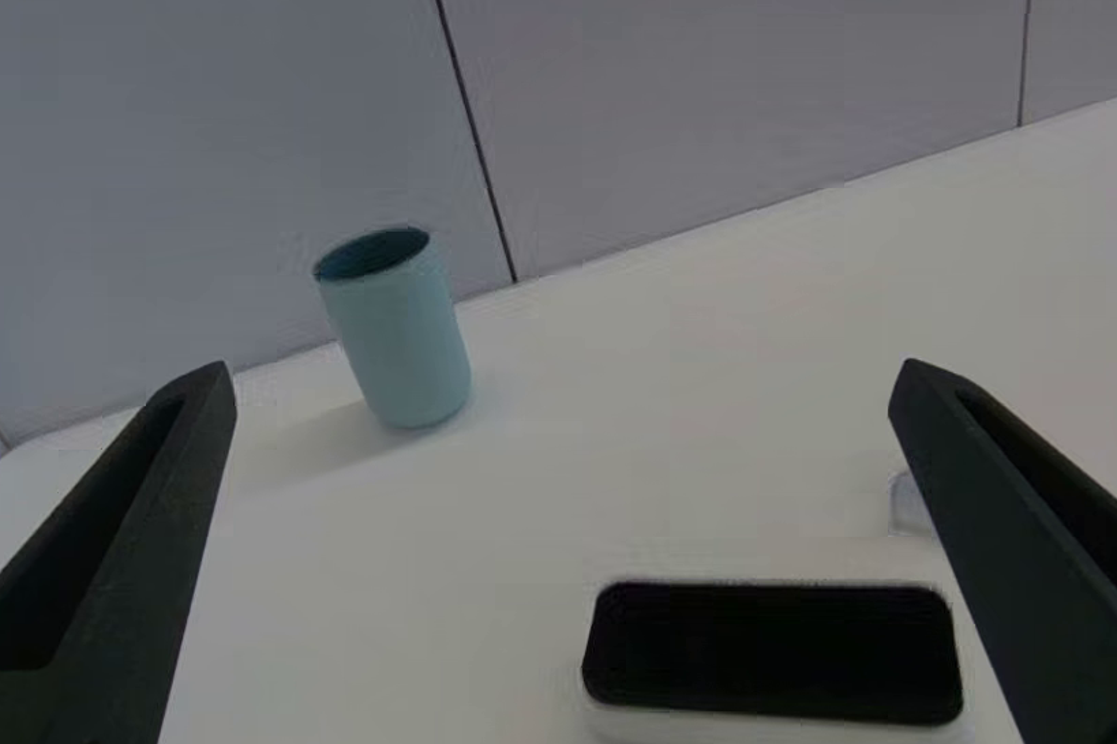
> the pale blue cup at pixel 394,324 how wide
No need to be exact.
I'd say 7 centimeters.
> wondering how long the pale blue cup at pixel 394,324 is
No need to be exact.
It's about 12 centimeters long.
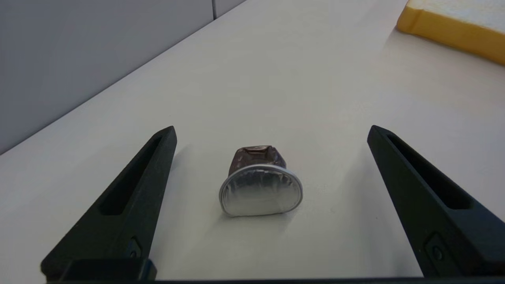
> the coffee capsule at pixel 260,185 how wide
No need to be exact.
I'd say 3 centimeters.
